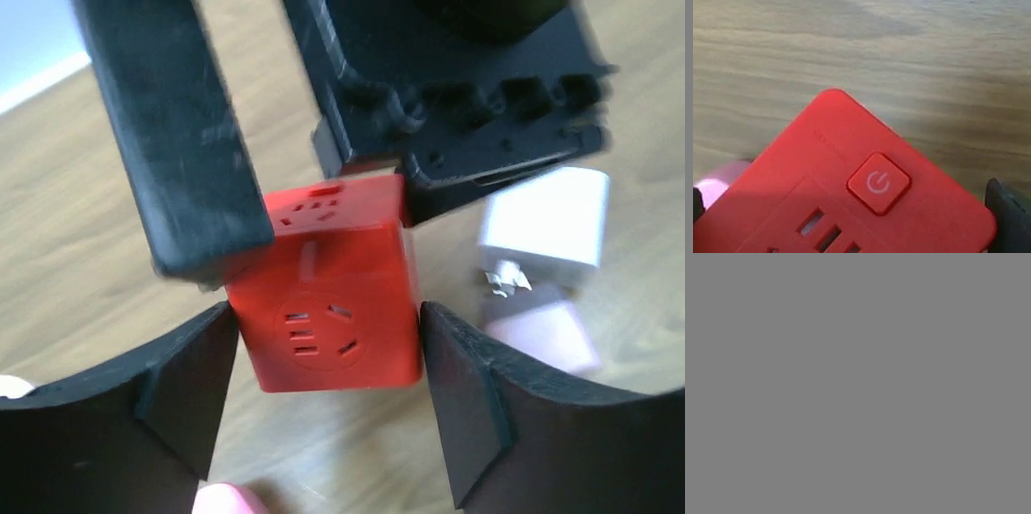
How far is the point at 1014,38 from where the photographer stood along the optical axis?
19.9cm

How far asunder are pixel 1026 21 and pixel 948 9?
0.102 feet

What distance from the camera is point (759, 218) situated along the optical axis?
0.133 meters

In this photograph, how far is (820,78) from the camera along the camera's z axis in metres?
0.246

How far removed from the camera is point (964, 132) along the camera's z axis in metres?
0.219

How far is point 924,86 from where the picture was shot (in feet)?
0.729

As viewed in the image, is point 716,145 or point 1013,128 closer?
point 1013,128

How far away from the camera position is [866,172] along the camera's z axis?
5.13 inches

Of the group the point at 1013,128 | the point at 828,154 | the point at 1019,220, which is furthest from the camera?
the point at 1013,128

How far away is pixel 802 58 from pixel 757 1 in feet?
0.120

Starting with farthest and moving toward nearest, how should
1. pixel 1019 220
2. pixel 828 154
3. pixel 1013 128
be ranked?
pixel 1013 128, pixel 828 154, pixel 1019 220

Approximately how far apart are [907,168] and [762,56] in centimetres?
15.0

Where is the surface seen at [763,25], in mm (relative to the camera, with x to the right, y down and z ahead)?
(-48, -49, 255)

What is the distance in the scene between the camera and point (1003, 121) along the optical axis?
0.209 meters

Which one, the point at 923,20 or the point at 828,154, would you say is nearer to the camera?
the point at 828,154

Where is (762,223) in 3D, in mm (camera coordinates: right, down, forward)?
(-25, 25, 132)

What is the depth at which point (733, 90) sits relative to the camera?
0.275 metres

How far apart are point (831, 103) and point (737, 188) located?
0.033 m

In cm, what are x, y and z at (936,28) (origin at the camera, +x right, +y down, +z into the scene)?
(3.0, -4.0, 21.3)

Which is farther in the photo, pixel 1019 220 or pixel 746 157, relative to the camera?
pixel 746 157

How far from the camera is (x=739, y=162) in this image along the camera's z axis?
27.5cm

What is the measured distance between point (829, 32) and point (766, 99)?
53 millimetres
